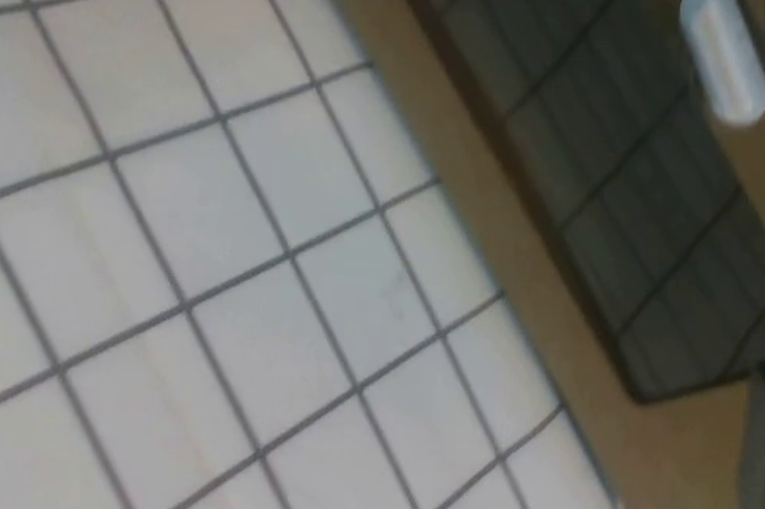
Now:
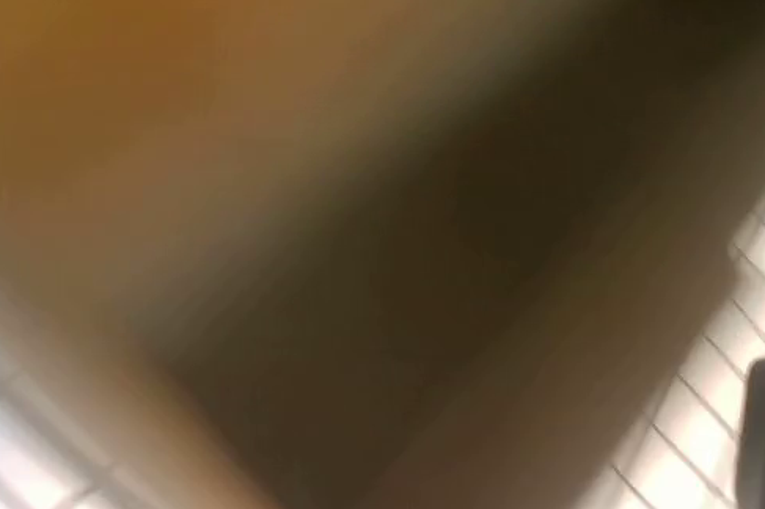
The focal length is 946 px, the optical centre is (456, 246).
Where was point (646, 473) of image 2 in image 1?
out of view
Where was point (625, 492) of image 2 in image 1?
out of view
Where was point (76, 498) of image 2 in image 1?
out of view
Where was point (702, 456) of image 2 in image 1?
out of view
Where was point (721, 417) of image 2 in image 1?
out of view
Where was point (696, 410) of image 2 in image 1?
out of view
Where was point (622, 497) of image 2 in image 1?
out of view
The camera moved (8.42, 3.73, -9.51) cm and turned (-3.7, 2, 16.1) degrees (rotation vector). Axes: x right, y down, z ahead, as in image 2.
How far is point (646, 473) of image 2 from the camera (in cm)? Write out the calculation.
Match in image 1: out of view, so can't triangulate
Depth ≈ 48.9 cm
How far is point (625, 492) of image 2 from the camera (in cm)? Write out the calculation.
Match in image 1: out of view, so can't triangulate
Depth ≈ 47.7 cm
